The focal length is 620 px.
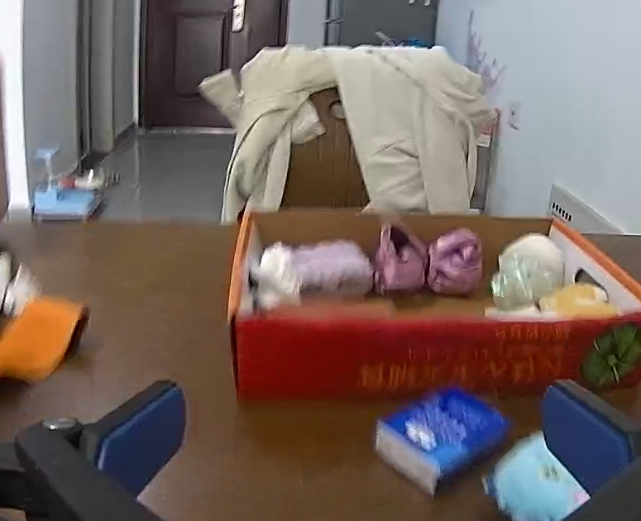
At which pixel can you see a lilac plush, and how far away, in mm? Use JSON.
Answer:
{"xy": [332, 264], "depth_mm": 550}

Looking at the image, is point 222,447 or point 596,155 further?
point 596,155

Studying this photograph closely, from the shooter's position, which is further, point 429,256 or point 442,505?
point 429,256

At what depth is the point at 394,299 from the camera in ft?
1.852

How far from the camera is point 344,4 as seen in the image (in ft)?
9.391

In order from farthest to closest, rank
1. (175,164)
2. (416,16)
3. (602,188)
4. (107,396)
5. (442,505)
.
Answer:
1. (175,164)
2. (416,16)
3. (602,188)
4. (107,396)
5. (442,505)

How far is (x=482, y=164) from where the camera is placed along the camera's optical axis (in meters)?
2.126

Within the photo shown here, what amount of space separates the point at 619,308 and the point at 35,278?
0.544 meters

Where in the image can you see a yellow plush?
(573,302)

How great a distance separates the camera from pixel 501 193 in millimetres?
2002

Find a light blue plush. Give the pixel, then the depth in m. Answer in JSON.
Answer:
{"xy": [534, 481], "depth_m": 0.300}

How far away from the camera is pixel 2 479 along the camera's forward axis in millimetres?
85

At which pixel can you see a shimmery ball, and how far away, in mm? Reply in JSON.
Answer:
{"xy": [514, 288], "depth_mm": 526}

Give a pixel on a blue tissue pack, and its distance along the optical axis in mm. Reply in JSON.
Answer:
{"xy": [441, 434], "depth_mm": 352}

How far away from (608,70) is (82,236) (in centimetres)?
120.3

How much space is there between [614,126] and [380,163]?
56.6cm

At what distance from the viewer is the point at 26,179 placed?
2.619 m

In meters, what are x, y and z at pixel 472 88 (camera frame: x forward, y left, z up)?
(1.173, -0.301, 0.344)

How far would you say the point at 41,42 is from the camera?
2621 millimetres

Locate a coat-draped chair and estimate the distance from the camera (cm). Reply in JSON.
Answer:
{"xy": [361, 141], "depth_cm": 119.5}

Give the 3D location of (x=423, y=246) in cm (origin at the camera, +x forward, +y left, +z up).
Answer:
(57.5, -9.6, 1.3)

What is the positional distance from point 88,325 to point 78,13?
3260 millimetres

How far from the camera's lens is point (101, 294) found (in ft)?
1.814
